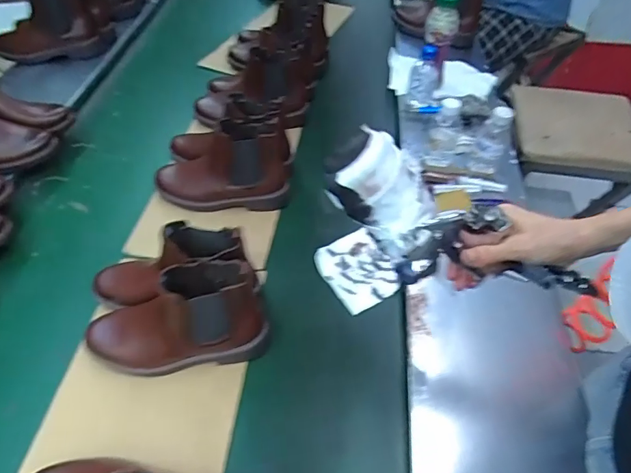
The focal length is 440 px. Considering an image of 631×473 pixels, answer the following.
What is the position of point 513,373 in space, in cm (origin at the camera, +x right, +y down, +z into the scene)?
(33.8, 23.5, 76.1)

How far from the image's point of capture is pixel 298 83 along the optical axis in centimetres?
103.6

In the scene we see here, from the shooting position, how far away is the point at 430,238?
482 mm

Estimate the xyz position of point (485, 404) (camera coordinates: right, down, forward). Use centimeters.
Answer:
(29.4, 29.2, 77.0)

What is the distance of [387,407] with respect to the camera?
0.622m

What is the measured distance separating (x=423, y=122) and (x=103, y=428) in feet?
2.684

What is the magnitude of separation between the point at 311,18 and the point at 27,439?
1008 millimetres

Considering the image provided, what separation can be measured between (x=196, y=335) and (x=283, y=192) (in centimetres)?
35.3

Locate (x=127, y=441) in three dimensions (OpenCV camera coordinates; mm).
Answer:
(-239, 262, 565)

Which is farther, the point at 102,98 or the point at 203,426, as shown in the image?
the point at 102,98

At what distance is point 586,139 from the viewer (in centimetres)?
108.6

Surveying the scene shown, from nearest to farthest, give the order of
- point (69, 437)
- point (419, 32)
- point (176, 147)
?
1. point (69, 437)
2. point (176, 147)
3. point (419, 32)

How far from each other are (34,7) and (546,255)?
132.4 cm

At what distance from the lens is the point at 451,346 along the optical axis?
0.769 metres

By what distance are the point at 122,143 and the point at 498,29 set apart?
117.0 cm

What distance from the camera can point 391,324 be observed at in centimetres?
68.6

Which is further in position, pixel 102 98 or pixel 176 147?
pixel 102 98

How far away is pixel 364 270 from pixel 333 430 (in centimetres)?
26.1

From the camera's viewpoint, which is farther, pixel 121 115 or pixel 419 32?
pixel 419 32

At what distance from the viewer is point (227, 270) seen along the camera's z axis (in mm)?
583

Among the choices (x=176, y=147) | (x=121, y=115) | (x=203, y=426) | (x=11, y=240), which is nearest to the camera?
(x=203, y=426)

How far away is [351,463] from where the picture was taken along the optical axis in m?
0.576

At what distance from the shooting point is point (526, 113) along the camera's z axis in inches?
44.31
